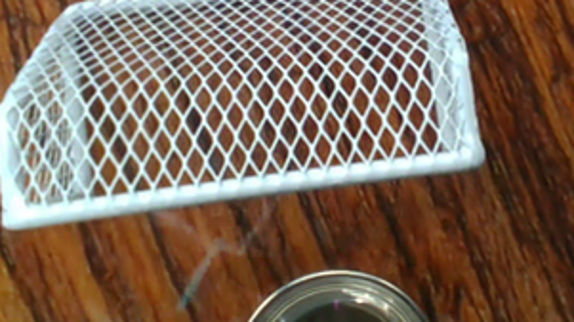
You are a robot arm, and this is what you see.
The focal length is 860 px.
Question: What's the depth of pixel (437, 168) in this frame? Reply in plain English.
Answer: I'd say 214 millimetres.

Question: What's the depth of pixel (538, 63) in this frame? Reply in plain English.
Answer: I'd say 269 millimetres.

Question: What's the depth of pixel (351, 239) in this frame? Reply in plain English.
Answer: I'd say 275 millimetres.

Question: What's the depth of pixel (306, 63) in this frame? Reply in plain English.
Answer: I'd say 273 millimetres.

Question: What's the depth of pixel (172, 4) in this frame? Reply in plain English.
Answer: I'd say 271 millimetres.

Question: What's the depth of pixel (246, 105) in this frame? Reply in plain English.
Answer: I'd say 274 millimetres.

